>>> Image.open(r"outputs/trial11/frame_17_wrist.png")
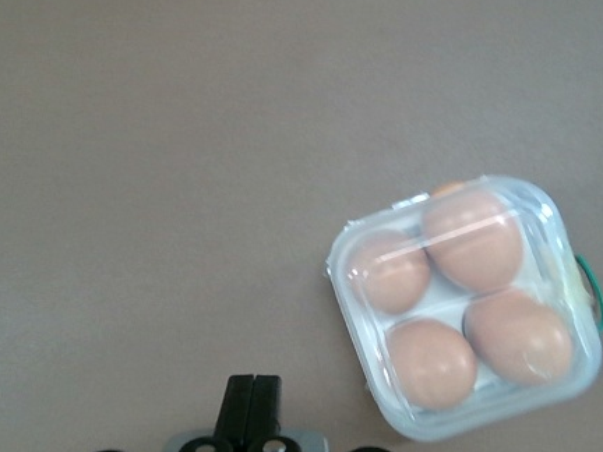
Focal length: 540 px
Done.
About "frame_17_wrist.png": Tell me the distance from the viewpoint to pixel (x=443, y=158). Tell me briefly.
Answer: The camera depth at pixel (x=443, y=158) is 0.308 meters.
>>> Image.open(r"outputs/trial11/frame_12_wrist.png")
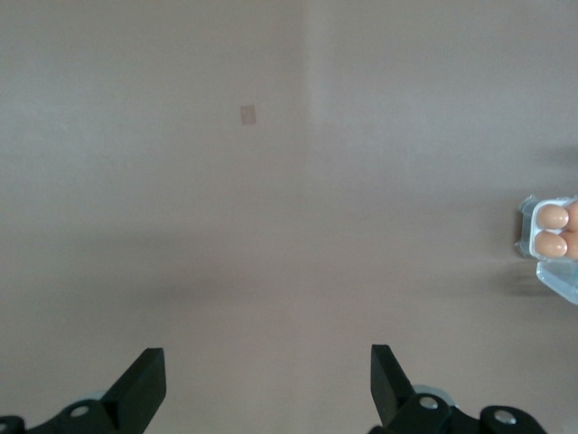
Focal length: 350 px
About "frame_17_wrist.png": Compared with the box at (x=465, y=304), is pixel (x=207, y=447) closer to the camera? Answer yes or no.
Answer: Yes.
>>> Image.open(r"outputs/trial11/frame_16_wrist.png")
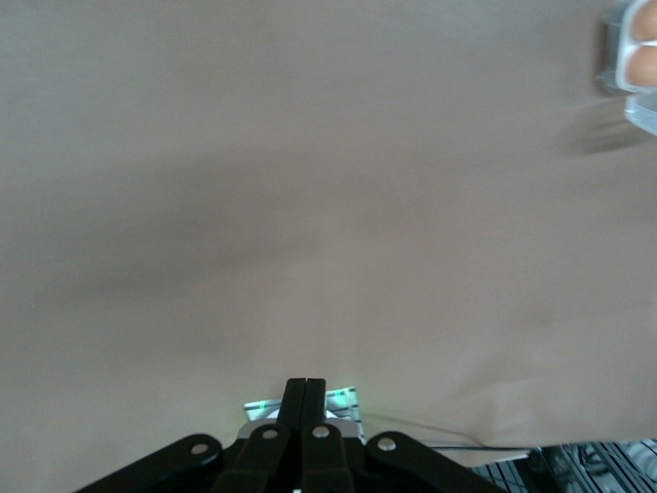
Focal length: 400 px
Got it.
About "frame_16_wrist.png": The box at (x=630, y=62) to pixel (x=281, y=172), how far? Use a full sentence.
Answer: The segment joining the box at (x=630, y=62) and pixel (x=281, y=172) has a length of 0.425 meters.
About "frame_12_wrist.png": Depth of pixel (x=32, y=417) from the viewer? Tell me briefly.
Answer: The depth of pixel (x=32, y=417) is 0.627 meters.
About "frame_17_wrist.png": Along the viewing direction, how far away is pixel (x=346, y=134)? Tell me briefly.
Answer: Pixel (x=346, y=134) lies at roughly 0.315 meters from the camera.
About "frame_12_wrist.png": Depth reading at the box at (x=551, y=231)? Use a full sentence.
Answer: In camera coordinates, the box at (x=551, y=231) has a depth of 0.575 meters.
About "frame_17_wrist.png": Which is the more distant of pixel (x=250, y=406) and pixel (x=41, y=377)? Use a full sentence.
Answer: In terms of distance to the camera, between pixel (x=250, y=406) and pixel (x=41, y=377) the larger belongs to pixel (x=41, y=377).
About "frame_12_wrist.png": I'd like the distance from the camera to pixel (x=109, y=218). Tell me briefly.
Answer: Pixel (x=109, y=218) lies at roughly 0.581 meters from the camera.
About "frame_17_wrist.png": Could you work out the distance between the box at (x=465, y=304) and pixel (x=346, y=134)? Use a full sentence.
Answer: Measured point to point, the box at (x=465, y=304) and pixel (x=346, y=134) are 0.117 meters apart.
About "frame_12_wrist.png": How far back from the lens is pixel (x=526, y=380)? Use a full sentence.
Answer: The estimated depth of pixel (x=526, y=380) from the camera is 0.652 meters.
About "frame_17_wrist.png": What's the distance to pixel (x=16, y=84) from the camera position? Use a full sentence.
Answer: From where the picture was taken, pixel (x=16, y=84) is about 0.342 meters away.
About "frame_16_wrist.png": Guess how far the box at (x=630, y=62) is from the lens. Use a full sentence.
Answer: The distance between the lens and the box at (x=630, y=62) is 0.449 meters.
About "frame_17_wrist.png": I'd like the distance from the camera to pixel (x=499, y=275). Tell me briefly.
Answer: The camera's distance to pixel (x=499, y=275) comes out to 0.258 meters.
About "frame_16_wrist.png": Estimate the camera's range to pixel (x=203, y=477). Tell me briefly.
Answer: The distance between the lens and pixel (x=203, y=477) is 0.105 meters.
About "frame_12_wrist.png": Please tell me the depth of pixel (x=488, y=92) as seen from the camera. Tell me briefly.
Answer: Looking through the camera, pixel (x=488, y=92) is about 0.573 meters away.
